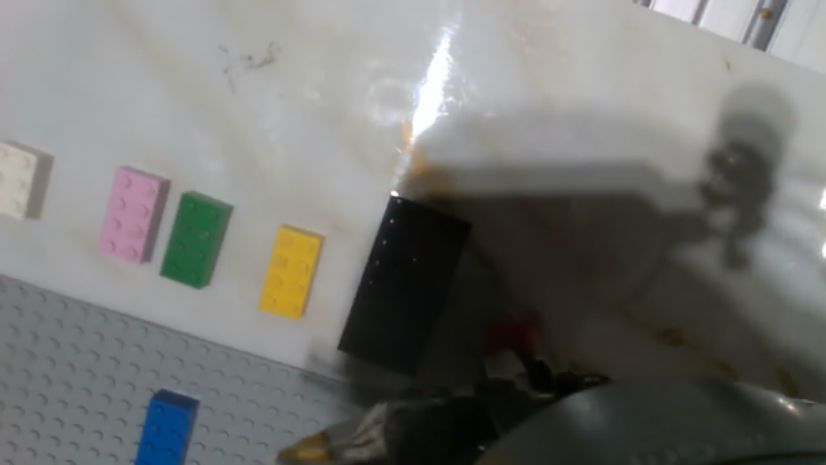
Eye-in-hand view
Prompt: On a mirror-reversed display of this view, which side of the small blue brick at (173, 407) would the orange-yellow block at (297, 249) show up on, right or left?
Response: left

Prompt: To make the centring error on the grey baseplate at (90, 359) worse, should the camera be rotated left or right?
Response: right

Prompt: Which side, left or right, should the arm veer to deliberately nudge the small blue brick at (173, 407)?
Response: left

